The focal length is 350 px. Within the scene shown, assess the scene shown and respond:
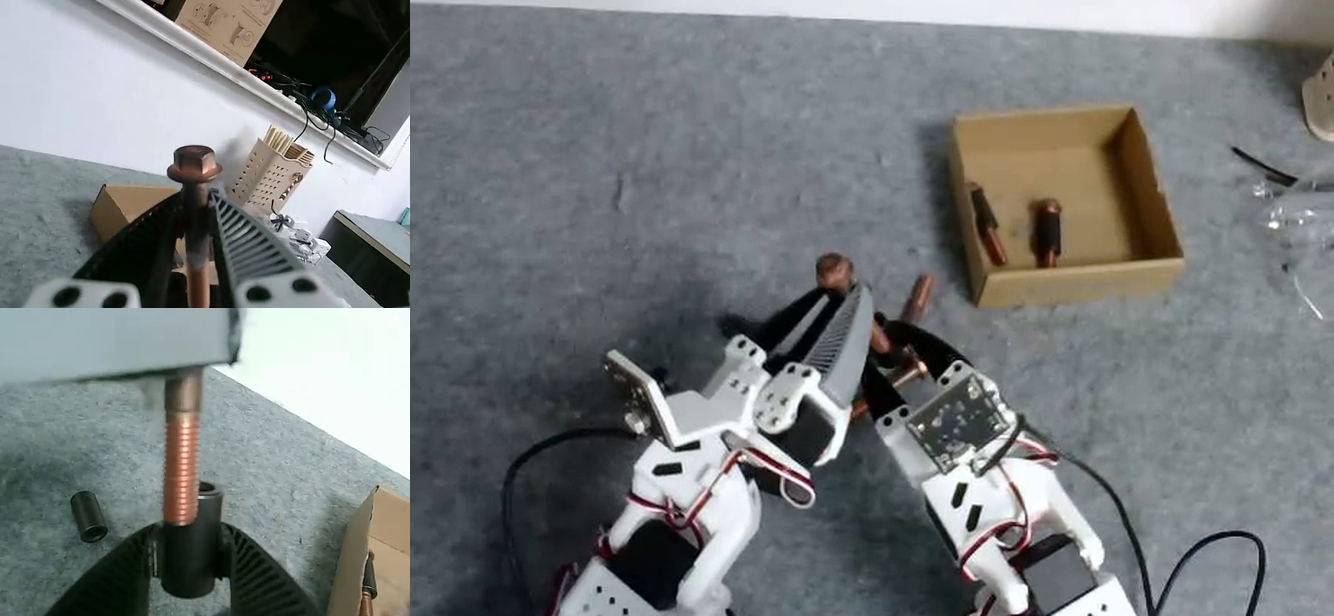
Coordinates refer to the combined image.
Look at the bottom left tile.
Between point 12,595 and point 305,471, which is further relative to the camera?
point 305,471

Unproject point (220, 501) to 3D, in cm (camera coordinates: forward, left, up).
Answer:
(11.5, -0.5, -1.3)

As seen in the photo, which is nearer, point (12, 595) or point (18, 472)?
point (12, 595)

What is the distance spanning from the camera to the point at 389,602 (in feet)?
0.871

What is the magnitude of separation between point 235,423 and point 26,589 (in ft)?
0.922

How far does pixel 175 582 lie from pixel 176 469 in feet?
0.151

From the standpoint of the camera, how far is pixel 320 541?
0.298 metres

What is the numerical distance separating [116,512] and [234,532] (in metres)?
0.159

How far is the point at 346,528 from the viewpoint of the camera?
322mm

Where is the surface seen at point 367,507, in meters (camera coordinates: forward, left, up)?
(0.287, -0.134, -0.037)

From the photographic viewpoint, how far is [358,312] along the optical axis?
391mm

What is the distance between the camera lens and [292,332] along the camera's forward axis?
438 millimetres

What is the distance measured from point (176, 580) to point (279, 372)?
1.323ft

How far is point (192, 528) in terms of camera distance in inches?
4.35

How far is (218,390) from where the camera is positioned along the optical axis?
466mm

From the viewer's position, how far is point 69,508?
25.0 cm

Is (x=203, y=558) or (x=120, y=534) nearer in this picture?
(x=203, y=558)
